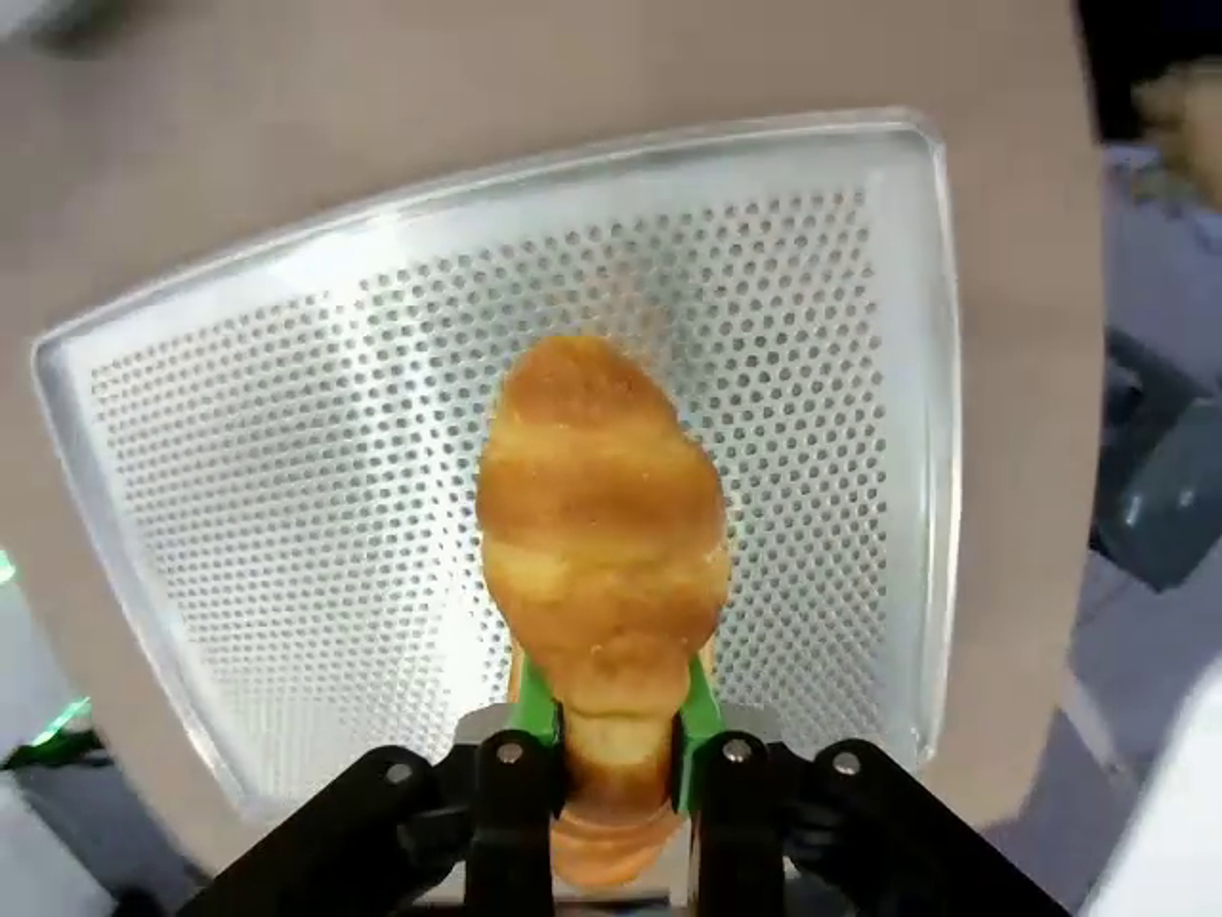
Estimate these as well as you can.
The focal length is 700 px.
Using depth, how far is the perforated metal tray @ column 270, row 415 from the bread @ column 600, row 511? about 21.6 cm
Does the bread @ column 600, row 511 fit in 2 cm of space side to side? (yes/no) no
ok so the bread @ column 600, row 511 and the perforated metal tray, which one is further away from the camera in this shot the perforated metal tray
